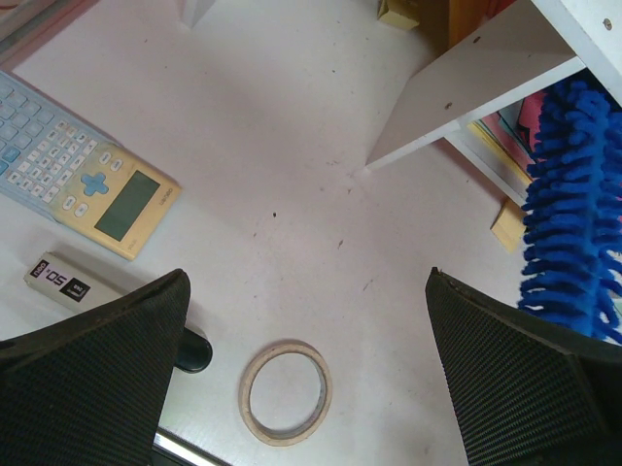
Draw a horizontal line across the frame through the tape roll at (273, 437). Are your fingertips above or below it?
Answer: above
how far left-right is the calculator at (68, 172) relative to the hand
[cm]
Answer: 19.2 to the left
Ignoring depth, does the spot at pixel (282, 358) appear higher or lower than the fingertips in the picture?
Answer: lower
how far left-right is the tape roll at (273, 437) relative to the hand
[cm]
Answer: 3.3 to the left
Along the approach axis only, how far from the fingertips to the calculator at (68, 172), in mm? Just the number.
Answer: 150
